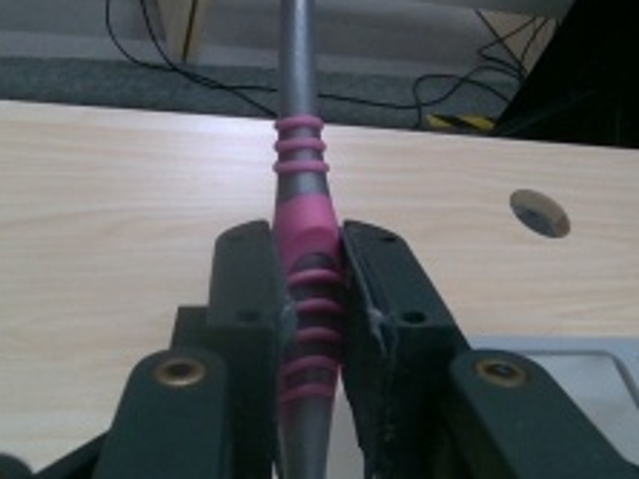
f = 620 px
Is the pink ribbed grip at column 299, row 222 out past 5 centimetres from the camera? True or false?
True.
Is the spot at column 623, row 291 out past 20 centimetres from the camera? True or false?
True.
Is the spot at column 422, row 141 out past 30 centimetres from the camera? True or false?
True.
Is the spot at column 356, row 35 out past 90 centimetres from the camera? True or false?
True.
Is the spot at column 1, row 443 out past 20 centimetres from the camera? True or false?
True.
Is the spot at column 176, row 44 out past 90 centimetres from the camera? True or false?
True.
